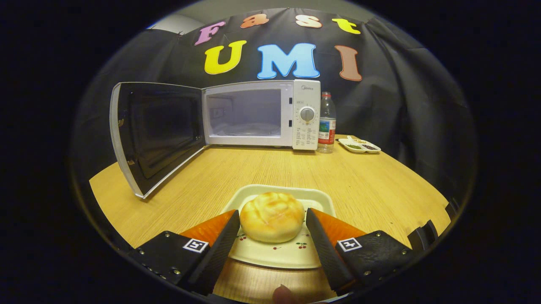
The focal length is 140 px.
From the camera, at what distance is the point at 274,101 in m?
0.410

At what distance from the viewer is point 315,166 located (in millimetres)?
340

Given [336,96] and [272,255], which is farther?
[336,96]

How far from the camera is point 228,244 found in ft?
0.296

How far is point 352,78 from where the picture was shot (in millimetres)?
552

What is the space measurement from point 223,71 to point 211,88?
443 mm

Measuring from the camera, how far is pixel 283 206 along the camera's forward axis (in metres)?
0.134

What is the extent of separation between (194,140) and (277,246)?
0.394 m

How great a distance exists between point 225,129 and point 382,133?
2.707ft

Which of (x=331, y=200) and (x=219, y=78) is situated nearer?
(x=331, y=200)

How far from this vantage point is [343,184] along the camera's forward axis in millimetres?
252

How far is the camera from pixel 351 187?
0.788 feet

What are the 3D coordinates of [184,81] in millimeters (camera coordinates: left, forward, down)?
(628, 673, -610)

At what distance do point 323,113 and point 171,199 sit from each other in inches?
18.49

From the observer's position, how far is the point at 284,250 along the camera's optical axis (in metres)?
0.119

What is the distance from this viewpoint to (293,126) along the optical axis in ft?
1.297

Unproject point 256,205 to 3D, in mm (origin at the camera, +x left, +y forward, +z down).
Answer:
(19, 139, 59)

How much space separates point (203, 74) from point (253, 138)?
0.706 m

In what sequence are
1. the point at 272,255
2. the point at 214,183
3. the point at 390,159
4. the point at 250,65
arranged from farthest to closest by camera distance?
1. the point at 250,65
2. the point at 390,159
3. the point at 214,183
4. the point at 272,255

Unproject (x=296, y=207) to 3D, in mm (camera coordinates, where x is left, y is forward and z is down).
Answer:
(-24, 138, 62)

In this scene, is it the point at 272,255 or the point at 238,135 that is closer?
the point at 272,255

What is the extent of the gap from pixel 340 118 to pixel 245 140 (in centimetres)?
53.5

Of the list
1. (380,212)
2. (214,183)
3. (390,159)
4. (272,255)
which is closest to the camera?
(272,255)
